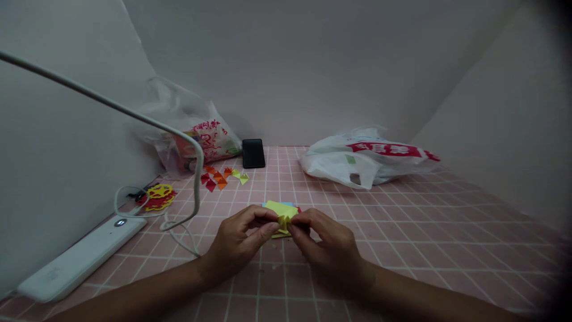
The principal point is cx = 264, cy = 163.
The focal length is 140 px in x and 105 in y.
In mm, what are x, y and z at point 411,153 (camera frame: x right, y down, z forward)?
(344, -32, 325)

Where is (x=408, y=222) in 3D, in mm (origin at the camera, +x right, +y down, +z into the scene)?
(306, 166, 296)

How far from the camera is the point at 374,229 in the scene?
0.929 feet

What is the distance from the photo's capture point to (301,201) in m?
0.349

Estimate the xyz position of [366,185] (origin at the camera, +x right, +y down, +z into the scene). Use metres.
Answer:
(0.235, 0.066, 0.319)

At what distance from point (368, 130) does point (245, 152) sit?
483 mm

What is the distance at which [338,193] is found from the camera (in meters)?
0.370

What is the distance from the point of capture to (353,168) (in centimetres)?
34.7

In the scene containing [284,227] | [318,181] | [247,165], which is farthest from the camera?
[247,165]

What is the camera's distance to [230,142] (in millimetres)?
480

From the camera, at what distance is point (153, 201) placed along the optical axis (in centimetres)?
35.5

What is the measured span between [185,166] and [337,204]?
44.9cm

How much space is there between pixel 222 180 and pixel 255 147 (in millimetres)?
209

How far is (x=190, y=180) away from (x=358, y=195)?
48.7 cm

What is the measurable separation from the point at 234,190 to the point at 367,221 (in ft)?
1.074

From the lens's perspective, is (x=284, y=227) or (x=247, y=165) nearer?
(x=284, y=227)

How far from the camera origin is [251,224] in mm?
228

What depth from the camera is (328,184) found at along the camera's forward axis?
0.403 m

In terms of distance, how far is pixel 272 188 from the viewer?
0.393 metres

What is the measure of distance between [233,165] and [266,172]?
0.132m

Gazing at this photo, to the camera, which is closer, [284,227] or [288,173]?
[284,227]

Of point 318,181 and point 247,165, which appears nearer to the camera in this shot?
point 318,181

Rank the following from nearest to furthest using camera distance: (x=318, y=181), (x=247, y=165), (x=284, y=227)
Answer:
(x=284, y=227), (x=318, y=181), (x=247, y=165)
